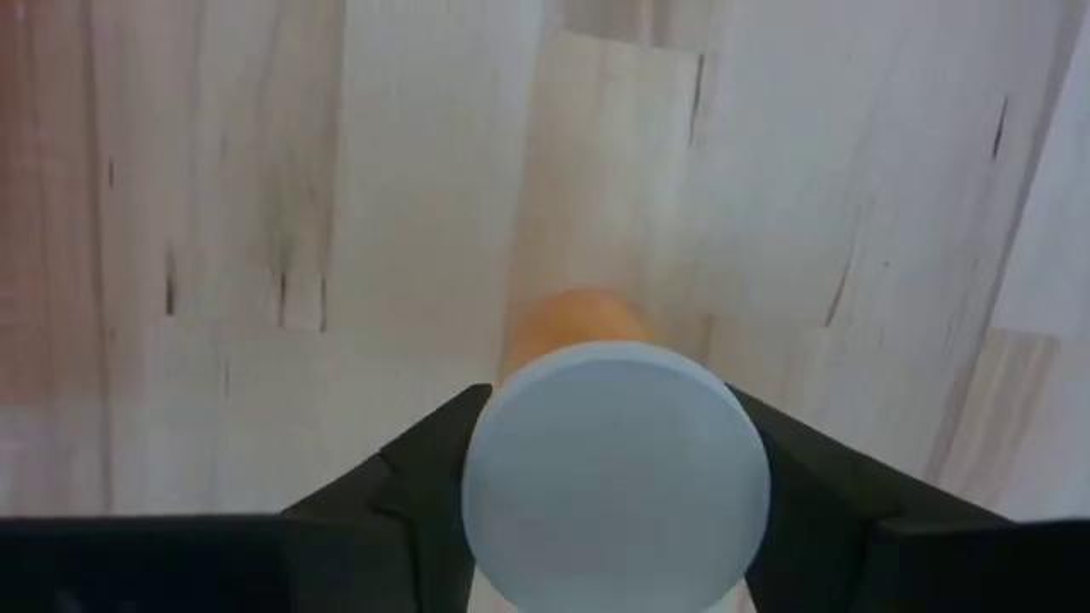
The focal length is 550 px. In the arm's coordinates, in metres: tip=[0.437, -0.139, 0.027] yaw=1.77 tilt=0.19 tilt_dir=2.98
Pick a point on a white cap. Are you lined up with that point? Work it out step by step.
White cap: at (498, 469)
Spot straight below the gripper: (599, 403)
Gap right in the picture ~ -0.020 m
Gap up in the picture ~ 0.004 m
Picture right, in the arm's axes = (cos(yaw), sin(yaw)) = (cos(1.77), sin(1.77)) = (-0.198, 0.980)
Picture up, in the arm's axes = (-sin(yaw), cos(yaw)) = (-0.980, -0.198)
Move = gap right * picture right + gap up * picture up = -0.020 * (-0.198, 0.980) + 0.004 * (-0.980, -0.198) = (0.000, -0.020) m
Goal = tip + move = (0.437, -0.139) + (0.000, -0.020) = (0.437, -0.159) m
Length of the move = sqrt(0.000**2 + (-0.020)**2) = 0.02000 m
Lined up (within 0.02 m)? 0.02000 >= 0.02, so no
